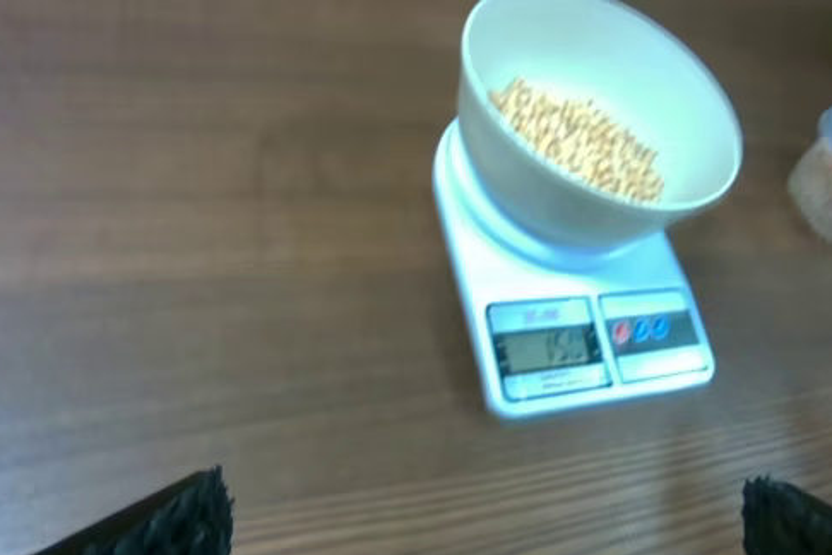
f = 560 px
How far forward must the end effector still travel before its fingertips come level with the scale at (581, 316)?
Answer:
about 21.6 cm
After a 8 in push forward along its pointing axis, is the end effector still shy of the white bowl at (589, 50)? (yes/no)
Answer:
yes
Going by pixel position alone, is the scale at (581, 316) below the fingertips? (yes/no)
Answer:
no
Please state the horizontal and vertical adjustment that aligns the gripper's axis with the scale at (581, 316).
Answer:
4.6 cm to the right / 7.3 cm down
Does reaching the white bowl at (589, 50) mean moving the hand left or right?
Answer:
right
